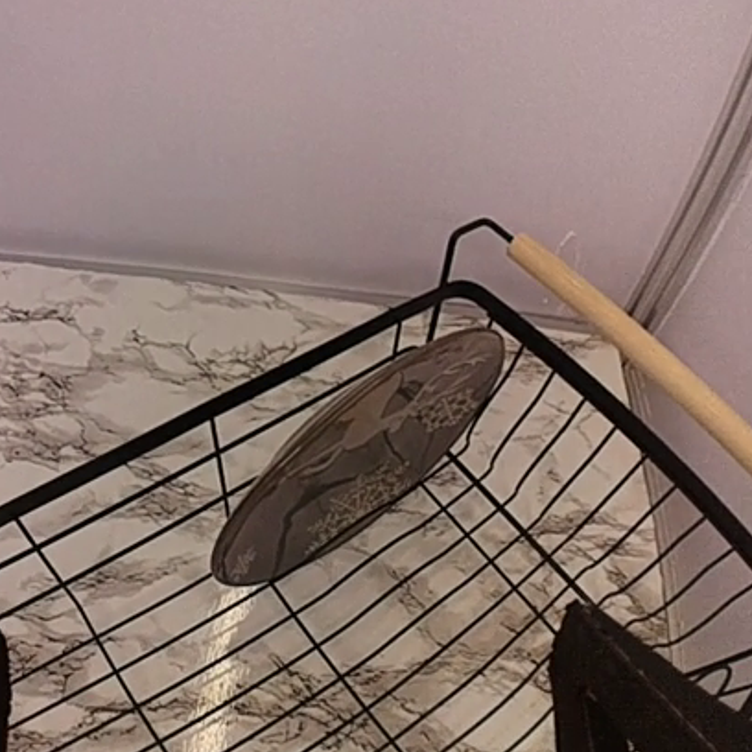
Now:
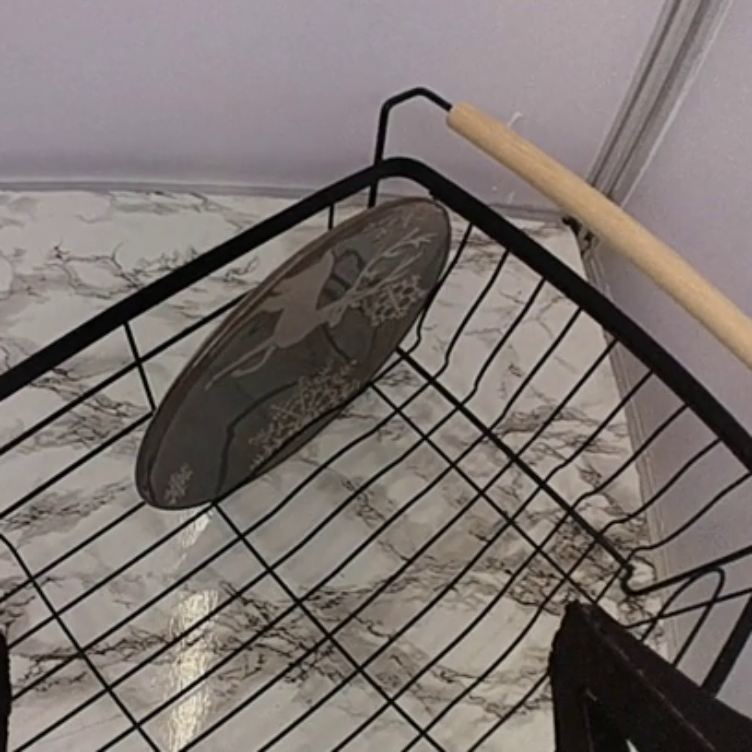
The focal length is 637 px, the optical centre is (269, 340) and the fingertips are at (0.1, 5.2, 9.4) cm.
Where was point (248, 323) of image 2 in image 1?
[323, 430]
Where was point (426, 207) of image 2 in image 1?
[485, 335]
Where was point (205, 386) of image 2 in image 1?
[279, 481]
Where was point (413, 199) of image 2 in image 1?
[474, 330]
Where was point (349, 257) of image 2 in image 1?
[414, 376]
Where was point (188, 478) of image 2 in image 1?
[252, 559]
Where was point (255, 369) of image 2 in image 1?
[322, 468]
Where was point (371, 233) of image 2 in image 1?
[435, 357]
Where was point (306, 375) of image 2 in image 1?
[364, 472]
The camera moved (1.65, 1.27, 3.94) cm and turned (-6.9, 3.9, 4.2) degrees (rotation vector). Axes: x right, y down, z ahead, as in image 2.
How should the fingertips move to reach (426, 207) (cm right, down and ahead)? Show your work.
In image 1: (485, 335)
Lens distortion: too large to triangulate
Estimated depth ≈ 29.5 cm
Right of the camera ≈ 7.5 cm
Down from the camera ≈ -6.4 cm
From the fingertips = (right, down, depth) - fingertips = (7.5, -6.4, 29.5) - (0.1, 5.2, 9.4) = (7.4, -11.6, 20.1) cm
Would closing now pinch that exact spot? no
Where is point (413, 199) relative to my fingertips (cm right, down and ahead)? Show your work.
In image 1: (474, 330)
Lens distortion: too large to triangulate
Estimated depth ≈ 28.6 cm
Right of the camera ≈ 6.7 cm
Down from the camera ≈ -6.5 cm
From the fingertips = (right, down, depth) - fingertips = (6.7, -6.5, 28.6) - (0.1, 5.2, 9.4) = (6.6, -11.7, 19.2) cm
Would closing now pinch that exact spot? no
